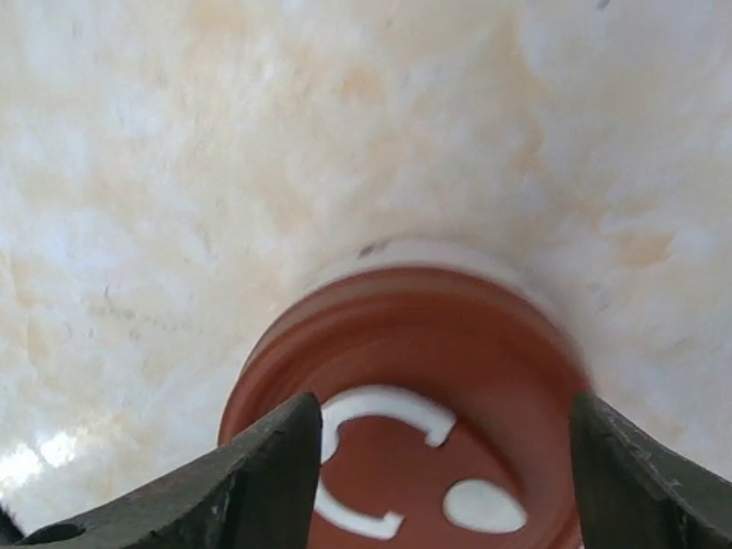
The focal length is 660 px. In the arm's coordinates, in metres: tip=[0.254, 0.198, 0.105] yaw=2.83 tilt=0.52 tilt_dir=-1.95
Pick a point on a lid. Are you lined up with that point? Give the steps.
Lid: at (437, 367)
Where the gripper would land: (442, 350)
Error right in the image ≈ -0.002 m
Error up in the image ≈ -0.005 m
Image right, in the arm's axes = (cos(yaw), sin(yaw)) = (cos(2.83), sin(2.83)) = (-0.952, 0.307)
Image up, in the arm's axes = (-sin(yaw), cos(yaw)) = (-0.307, -0.952)
Move = error right · image right + error up · image up = -0.002 · (-0.952, 0.307) + (-0.005) · (-0.307, -0.952) = (0.003, 0.004) m
Target = tip + move = (0.254, 0.198) + (0.003, 0.004) = (0.257, 0.202) m
Length of the move = √(0.003² + 0.004²) = 0.005 m
Lined up (within 0.02 m)? 0.005 < 0.02, so yes
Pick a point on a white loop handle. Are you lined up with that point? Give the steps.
White loop handle: at (388, 402)
Where the gripper would land: (442, 350)
Error right in the image ≈ -0.015 m
Error up in the image ≈ -0.013 m
Image right, in the arm's axes = (cos(yaw), sin(yaw)) = (cos(2.83), sin(2.83)) = (-0.952, 0.307)
Image up, in the arm's axes = (-sin(yaw), cos(yaw)) = (-0.307, -0.952)
Move = error right · image right + error up · image up = -0.015 · (-0.952, 0.307) + (-0.013) · (-0.307, -0.952) = (0.018, 0.008) m
Target = tip + move = (0.254, 0.198) + (0.018, 0.008) = (0.272, 0.206) m
Length of the move = √(0.018² + 0.008²) = 0.01970 m
Lined up (within 0.02 m)? 0.01970 < 0.02, so yes
